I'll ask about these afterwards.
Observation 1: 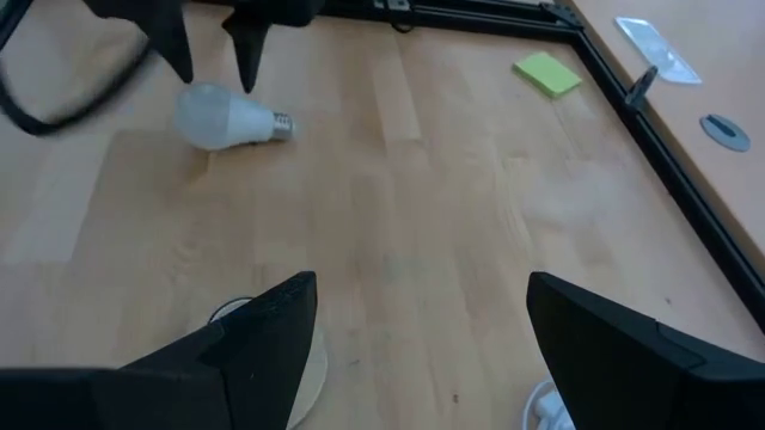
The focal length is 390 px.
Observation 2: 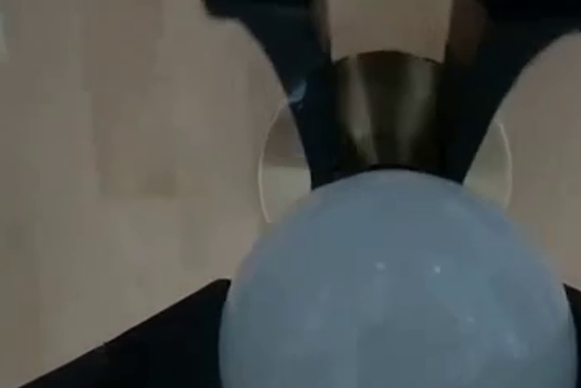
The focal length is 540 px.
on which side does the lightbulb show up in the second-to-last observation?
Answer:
left
